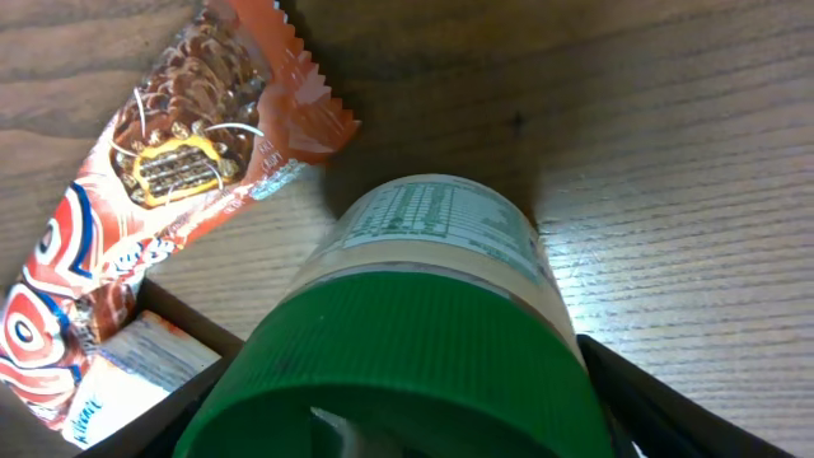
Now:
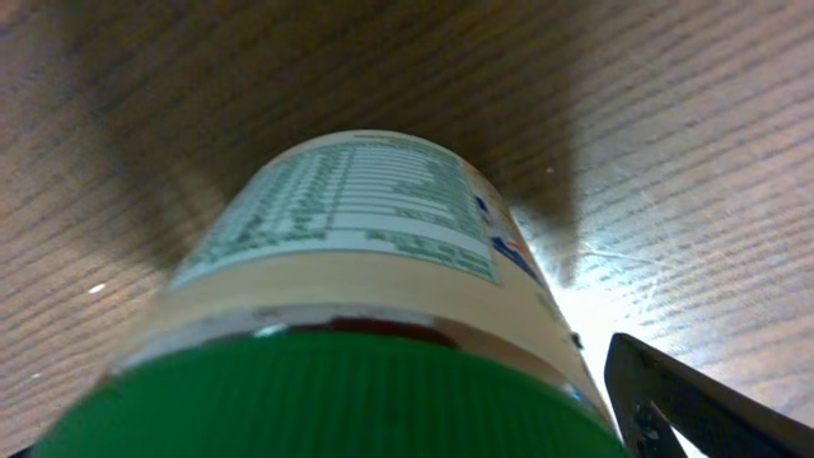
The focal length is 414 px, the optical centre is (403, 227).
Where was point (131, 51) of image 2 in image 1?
[729, 68]
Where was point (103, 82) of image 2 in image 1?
[686, 83]
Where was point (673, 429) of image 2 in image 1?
on the gripper
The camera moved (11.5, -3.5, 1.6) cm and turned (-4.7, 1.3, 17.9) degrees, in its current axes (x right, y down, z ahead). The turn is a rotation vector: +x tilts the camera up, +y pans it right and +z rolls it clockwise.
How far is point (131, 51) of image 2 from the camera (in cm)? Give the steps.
Match in image 1: (729, 68)
Lens distortion: small
Without the rotation = (729, 68) rotated by (4.7, -1.3, -17.9) degrees = (657, -64)
Parallax in x = 657 - 131 = 526 px
Pixels from centre = 657 - 403 = 254 px
Depth = (focal length × move right - pixels from centre × move ahead) / parallax = (414 × 11.5 - 254 × 1.6) / 526 = (4761 - 406.4) / 526 = 4354.6 / 526 = 8.3 cm
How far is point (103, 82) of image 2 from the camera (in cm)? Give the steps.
Match in image 1: (686, 83)
Lens distortion: small
Without the rotation = (686, 83) rotated by (4.7, -1.3, -17.9) degrees = (619, -36)
Parallax in x = 619 - 103 = 516 px
Pixels from centre = 619 - 403 = 216 px
Depth = (focal length × move right - pixels from centre × move ahead) / parallax = (414 × 11.5 - 216 × 1.6) / 516 = (4761 - 345.6) / 516 = 4415.4 / 516 = 8.6 cm
